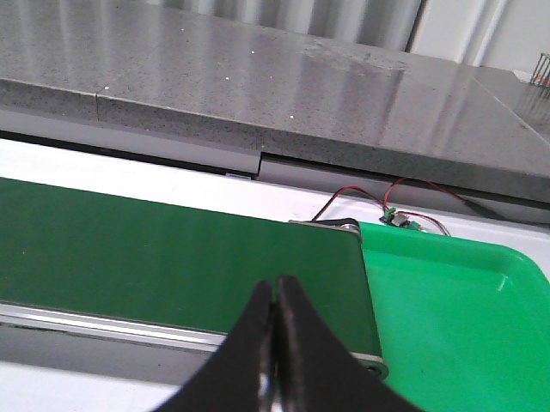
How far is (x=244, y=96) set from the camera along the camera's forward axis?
0.656 m

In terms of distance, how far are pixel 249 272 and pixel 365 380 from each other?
1.016 ft

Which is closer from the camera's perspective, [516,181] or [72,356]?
[72,356]

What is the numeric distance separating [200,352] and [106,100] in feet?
1.265

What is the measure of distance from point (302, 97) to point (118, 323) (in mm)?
490

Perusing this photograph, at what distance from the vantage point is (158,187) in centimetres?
57.8

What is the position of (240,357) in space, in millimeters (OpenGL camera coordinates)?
(-6, -29, -75)

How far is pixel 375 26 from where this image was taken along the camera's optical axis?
43.49 inches

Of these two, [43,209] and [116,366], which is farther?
[43,209]

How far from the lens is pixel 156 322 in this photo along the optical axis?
1.035 feet

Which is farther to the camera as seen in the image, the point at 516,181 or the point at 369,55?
the point at 369,55

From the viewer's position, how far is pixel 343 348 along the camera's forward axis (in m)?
0.078

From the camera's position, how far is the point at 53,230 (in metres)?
0.375

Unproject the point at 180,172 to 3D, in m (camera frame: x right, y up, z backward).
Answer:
(-0.134, 0.034, -0.617)

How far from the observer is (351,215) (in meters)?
0.594

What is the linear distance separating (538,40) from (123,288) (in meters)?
1.201

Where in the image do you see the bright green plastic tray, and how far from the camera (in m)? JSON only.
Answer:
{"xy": [455, 300], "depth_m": 0.481}

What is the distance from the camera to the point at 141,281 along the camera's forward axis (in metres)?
0.344
